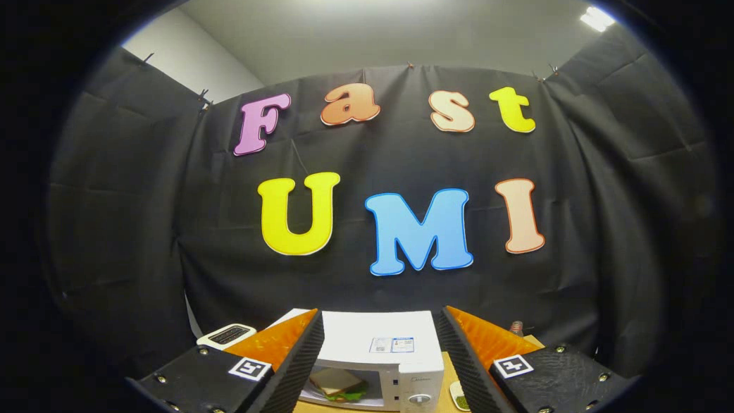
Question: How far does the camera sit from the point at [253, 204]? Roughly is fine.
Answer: 74 centimeters

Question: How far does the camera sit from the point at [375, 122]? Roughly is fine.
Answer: 76 centimeters

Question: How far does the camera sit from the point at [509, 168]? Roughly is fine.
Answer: 70 centimeters

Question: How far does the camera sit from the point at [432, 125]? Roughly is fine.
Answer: 76 centimeters

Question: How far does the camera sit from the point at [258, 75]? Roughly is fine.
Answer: 173 centimeters

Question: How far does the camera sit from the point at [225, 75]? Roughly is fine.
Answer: 130 centimeters

